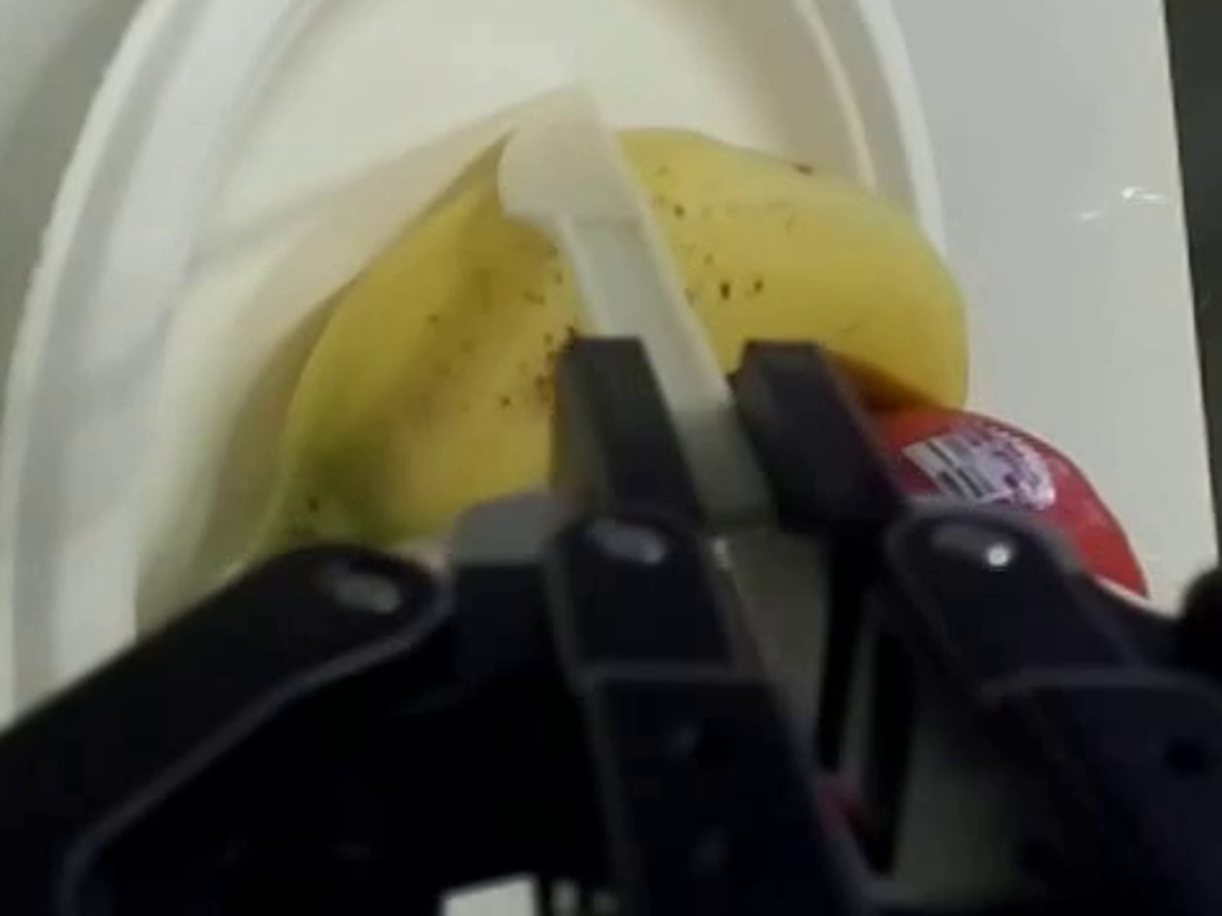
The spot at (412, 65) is 0 centimetres above the counter.
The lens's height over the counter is 18 centimetres.
